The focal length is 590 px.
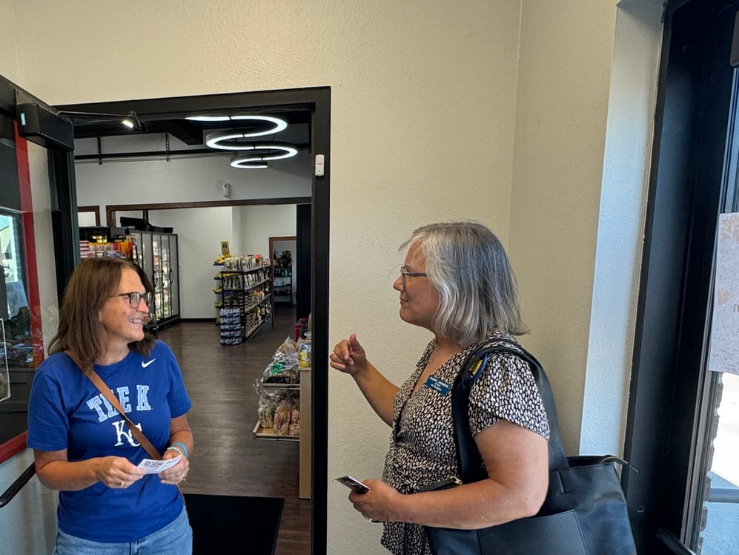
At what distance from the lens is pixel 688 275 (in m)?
1.45

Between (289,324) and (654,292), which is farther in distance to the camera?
(289,324)

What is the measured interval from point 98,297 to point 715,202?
1.42 meters

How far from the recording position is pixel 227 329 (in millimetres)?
11001

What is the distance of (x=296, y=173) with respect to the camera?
870 centimetres

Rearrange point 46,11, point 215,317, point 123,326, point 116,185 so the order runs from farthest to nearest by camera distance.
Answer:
point 215,317
point 116,185
point 46,11
point 123,326

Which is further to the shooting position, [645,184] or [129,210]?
[129,210]

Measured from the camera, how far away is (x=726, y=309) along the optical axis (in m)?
1.22

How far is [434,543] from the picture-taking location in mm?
1308

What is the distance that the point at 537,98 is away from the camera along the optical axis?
1.95m

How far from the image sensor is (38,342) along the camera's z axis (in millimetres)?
1944

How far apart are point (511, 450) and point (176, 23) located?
1794 millimetres

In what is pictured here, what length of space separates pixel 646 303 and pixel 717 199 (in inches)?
9.1

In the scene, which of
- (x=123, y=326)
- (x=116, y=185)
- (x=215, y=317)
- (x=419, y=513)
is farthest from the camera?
(x=215, y=317)

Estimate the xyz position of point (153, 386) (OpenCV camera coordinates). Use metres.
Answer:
(-0.66, 0.33, 1.67)

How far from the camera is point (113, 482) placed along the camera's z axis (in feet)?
4.37

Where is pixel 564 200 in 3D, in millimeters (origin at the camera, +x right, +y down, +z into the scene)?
(453, -174, 1693)

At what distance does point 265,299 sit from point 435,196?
41.0 ft

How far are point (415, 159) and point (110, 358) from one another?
4.01 ft

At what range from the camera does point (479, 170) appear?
218cm

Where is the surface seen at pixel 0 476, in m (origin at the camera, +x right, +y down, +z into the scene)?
(-1.23, 0.66, 1.67)

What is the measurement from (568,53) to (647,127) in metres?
0.36
